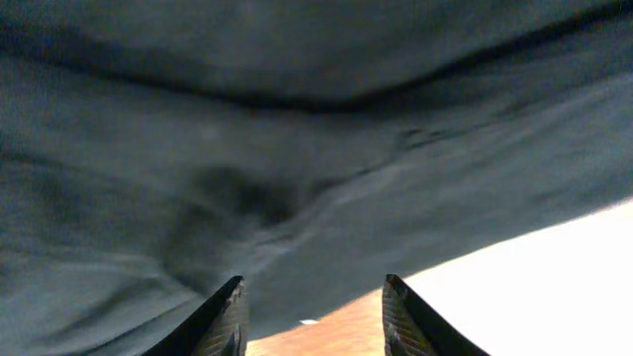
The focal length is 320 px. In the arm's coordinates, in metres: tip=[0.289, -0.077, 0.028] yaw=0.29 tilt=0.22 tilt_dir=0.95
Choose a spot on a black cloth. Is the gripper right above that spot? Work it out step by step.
Black cloth: at (307, 146)
Spot straight below the gripper: (298, 230)
Offset right in the picture ≈ 0.003 m
Offset up in the picture ≈ 0.036 m
Picture right, in the arm's axes = (cos(yaw), sin(yaw)) = (cos(0.29), sin(0.29)) = (0.958, 0.286)
Picture up, in the arm's axes = (-sin(yaw), cos(yaw)) = (-0.286, 0.958)
Move = offset right × picture right + offset up × picture up = 0.003 × (0.958, 0.286) + 0.036 × (-0.286, 0.958) = (-0.007, 0.035) m
Target = tip + move = (0.289, -0.077) + (-0.007, 0.035) = (0.282, -0.042) m
Distance to move = √((-0.007)² + 0.035²) = 0.036 m
Lined up (within 0.02 m)? 0.036 ≥ 0.02, so no
